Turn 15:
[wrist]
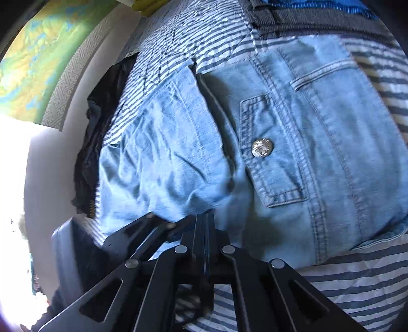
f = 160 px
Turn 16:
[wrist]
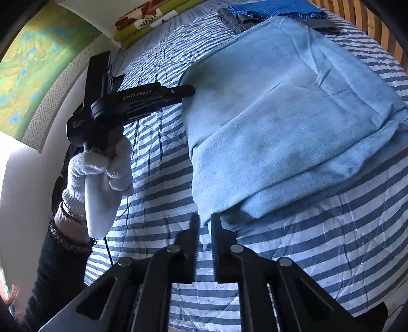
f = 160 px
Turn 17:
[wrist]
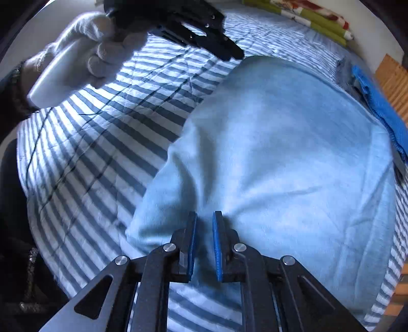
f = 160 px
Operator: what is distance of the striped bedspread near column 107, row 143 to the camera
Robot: 15.9 cm
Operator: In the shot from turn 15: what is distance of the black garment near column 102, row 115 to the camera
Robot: 47.3 cm
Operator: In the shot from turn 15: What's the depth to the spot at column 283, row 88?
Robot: 12.8 cm
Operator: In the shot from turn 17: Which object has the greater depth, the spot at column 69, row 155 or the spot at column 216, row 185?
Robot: the spot at column 69, row 155
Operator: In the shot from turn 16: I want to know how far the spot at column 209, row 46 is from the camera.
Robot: 28.0 cm
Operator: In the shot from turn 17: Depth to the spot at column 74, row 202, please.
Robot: 13.3 cm
